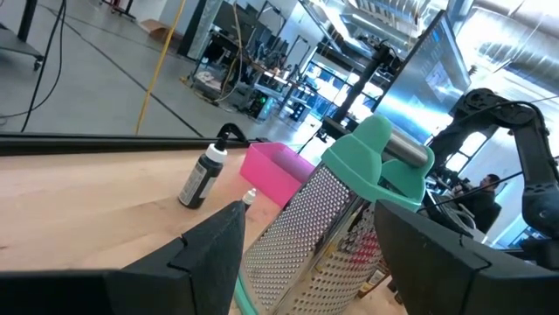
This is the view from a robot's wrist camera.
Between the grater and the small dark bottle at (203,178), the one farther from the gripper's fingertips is the small dark bottle.
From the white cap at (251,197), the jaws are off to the right as seen in the photo.
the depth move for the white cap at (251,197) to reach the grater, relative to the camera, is closer
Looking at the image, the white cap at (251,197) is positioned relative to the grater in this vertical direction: up.
